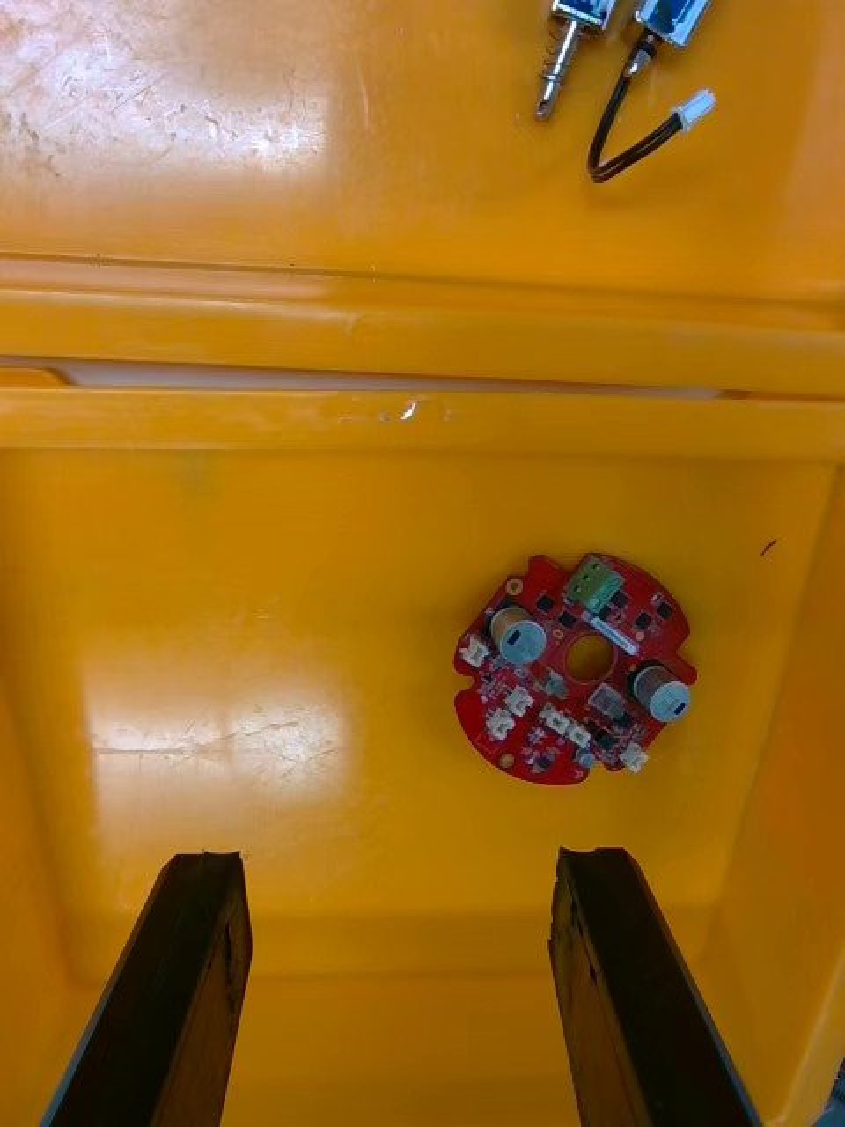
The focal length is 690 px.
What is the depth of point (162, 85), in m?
0.189
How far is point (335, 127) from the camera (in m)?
0.195
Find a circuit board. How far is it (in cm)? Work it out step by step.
Location: (529, 698)
Edges: (465, 675), (686, 663)
Span in pixels = sqrt((686 - 465)^2 + (675 - 663)^2) = 221 px
True span: about 8.6 cm
Distance from the camera = focal length * true span / span in pixels = 690 * 8.6 / 221 = 26.9 cm
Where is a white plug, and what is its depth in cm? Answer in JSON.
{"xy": [703, 103], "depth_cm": 15.8}
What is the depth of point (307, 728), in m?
0.269
